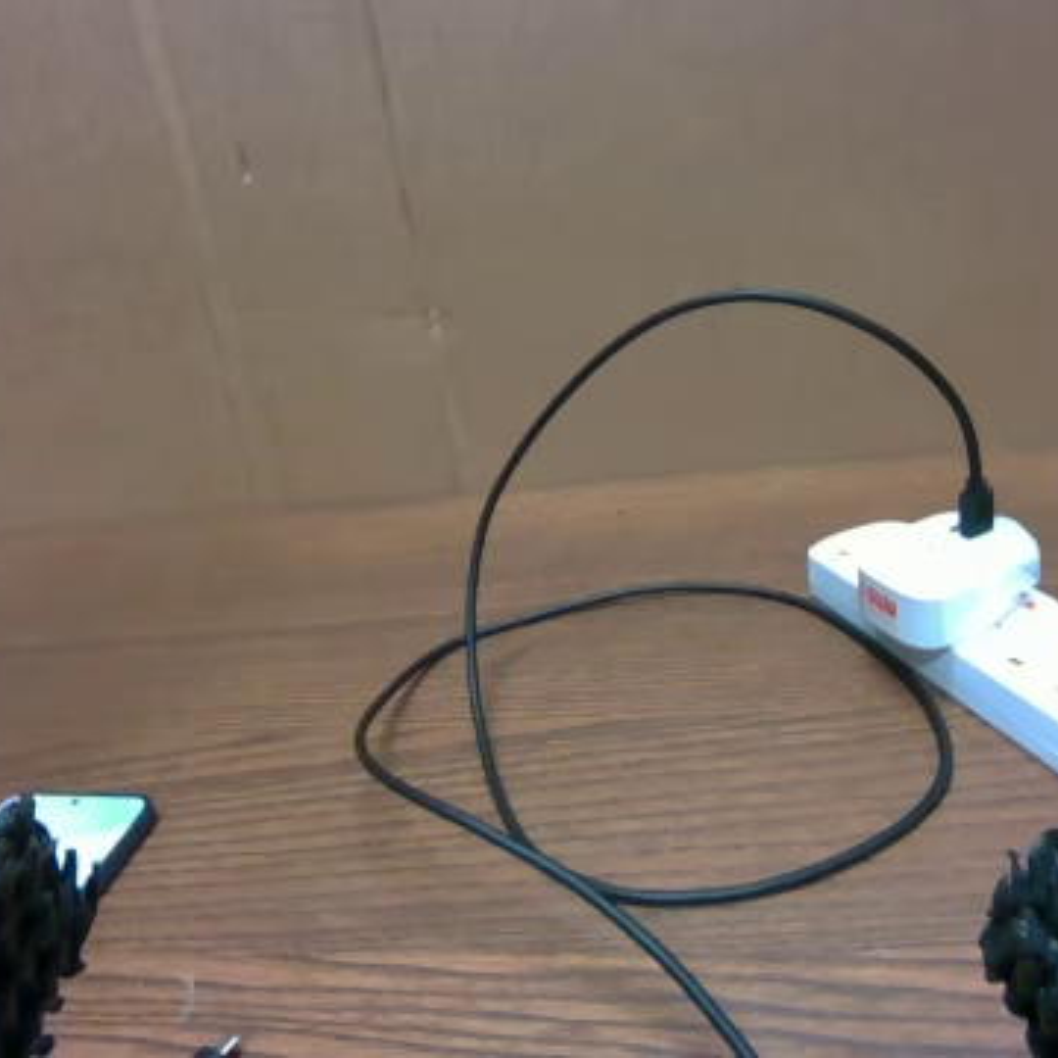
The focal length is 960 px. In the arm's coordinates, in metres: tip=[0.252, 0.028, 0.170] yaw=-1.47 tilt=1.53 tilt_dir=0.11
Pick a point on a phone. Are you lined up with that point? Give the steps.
Phone: pixel (95, 824)
Spot straight below the gripper: below the picture
Error right in the picture ≈ -0.217 m
Error up in the picture ≈ 0.217 m
Picture right, in the arm's axes = (cos(yaw), sin(yaw)) = (cos(-1.47), sin(-1.47)) = (0.101, -0.995)
Picture up, in the arm's axes = (-sin(yaw), cos(yaw)) = (0.995, 0.101)
Move = error right × picture right + error up × picture up = -0.217 × (0.101, -0.995) + 0.217 × (0.995, 0.101) = (0.194, 0.238) m
Target = tip + move = (0.252, 0.028) + (0.194, 0.238) = (0.446, 0.266) m
Distance to move = √(0.194² + 0.238²) = 0.307 m
Lined up (within 0.02 m)? 0.307 ≥ 0.02, so no
